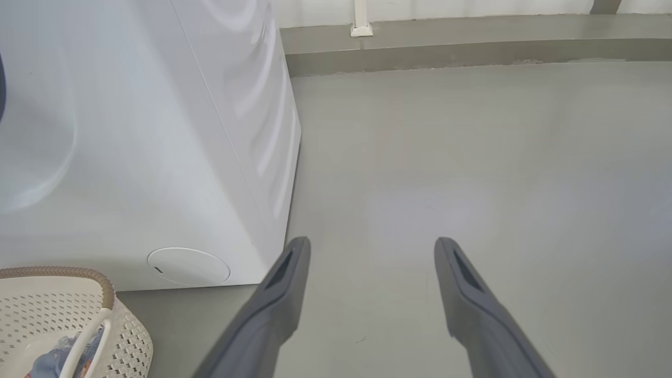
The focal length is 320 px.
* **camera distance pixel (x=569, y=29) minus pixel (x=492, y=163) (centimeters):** 27.5
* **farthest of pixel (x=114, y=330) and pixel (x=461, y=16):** pixel (x=461, y=16)
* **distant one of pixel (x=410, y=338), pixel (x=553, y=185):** pixel (x=553, y=185)
